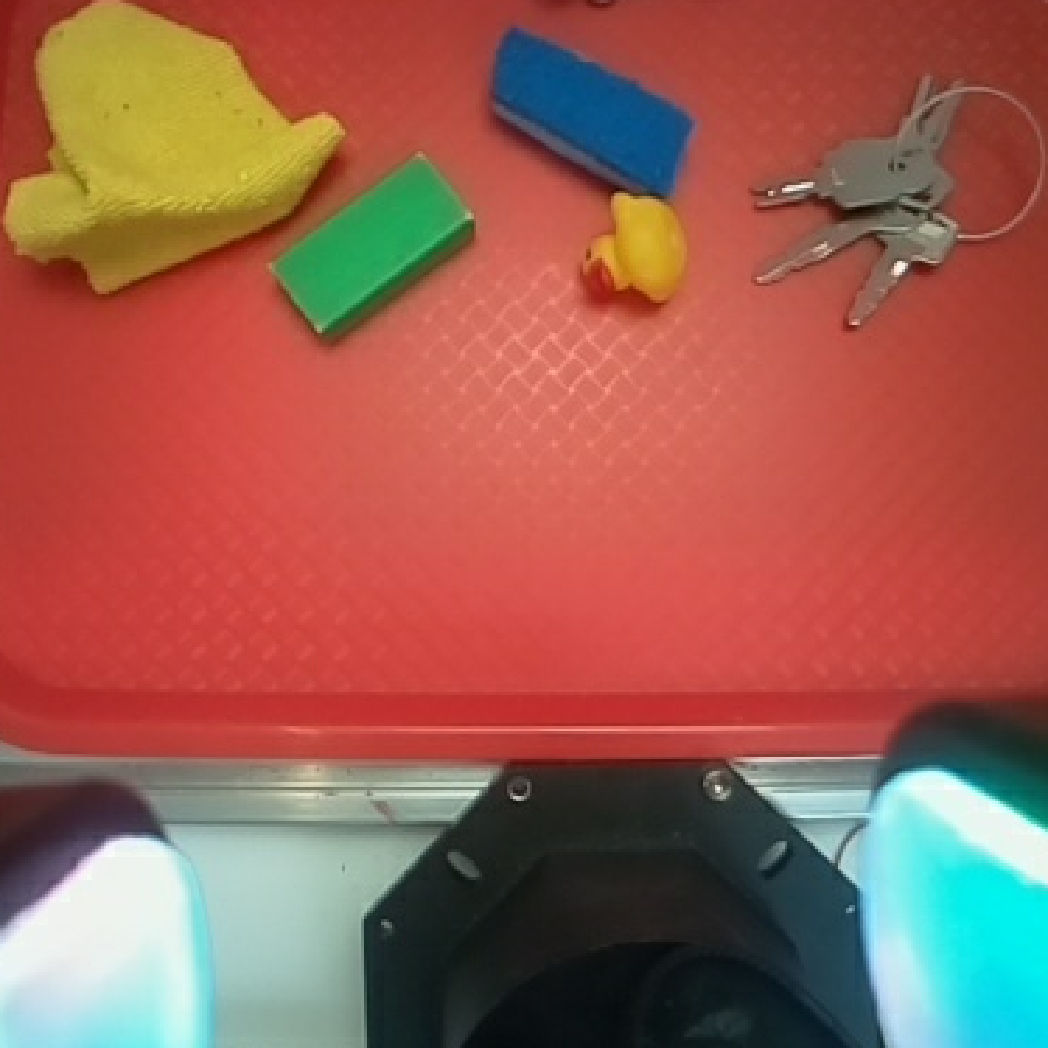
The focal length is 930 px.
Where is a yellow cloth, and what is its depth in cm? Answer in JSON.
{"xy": [152, 141], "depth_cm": 26.9}
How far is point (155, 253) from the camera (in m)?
0.28
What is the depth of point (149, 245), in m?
0.27
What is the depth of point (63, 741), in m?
0.27
